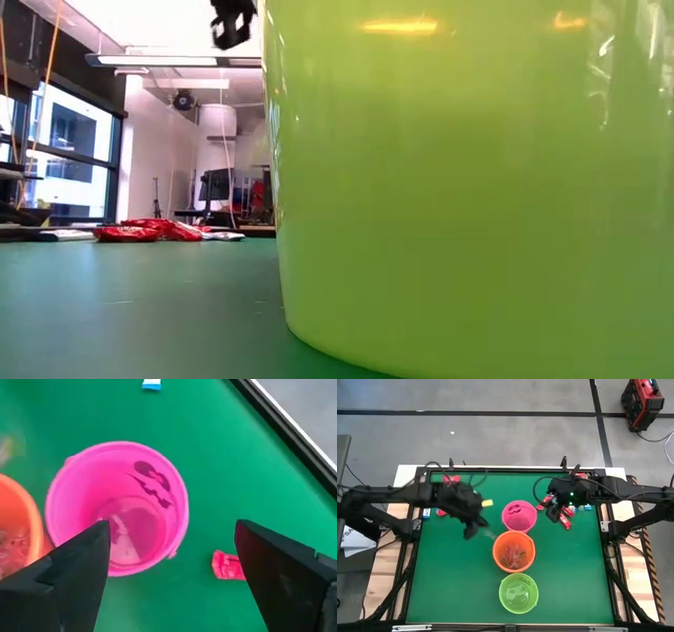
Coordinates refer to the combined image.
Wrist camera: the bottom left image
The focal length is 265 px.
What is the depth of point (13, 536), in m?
0.353
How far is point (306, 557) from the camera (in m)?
0.072
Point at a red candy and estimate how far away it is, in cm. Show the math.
Pixel: (228, 566)
Opposite edges: (228, 579), (229, 554)
Span in pixels = sqrt((229 - 228)^2 + (579 - 554)^2) = 25 px
True span: about 3.2 cm
Depth = focal length * true span / span in pixels = 265 * 3.2 / 25 = 33.9 cm
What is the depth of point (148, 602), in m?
0.341
